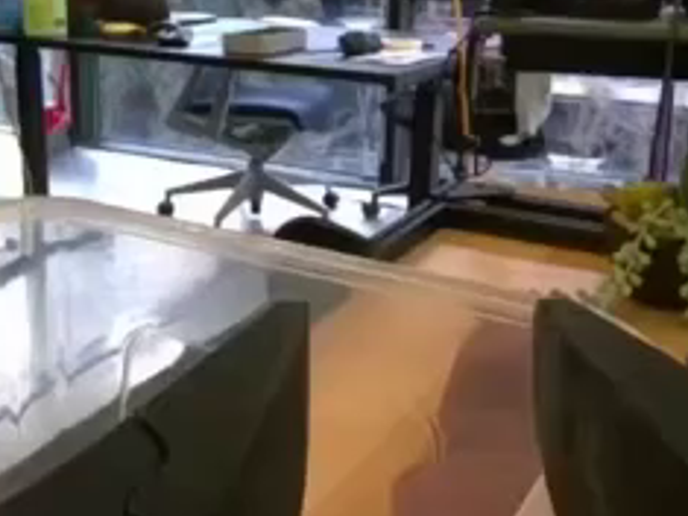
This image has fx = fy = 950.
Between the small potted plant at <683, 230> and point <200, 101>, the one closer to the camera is the small potted plant at <683, 230>.
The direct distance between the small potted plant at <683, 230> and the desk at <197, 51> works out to 1.8 meters.
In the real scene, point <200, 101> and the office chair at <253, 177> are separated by 0.3 meters, point to point.
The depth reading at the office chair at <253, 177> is 3.5 meters.
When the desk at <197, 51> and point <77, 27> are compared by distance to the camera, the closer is the desk at <197, 51>.
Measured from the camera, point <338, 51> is 2.2 meters away.
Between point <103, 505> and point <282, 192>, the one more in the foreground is point <103, 505>.
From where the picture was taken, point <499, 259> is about 0.8 meters away.
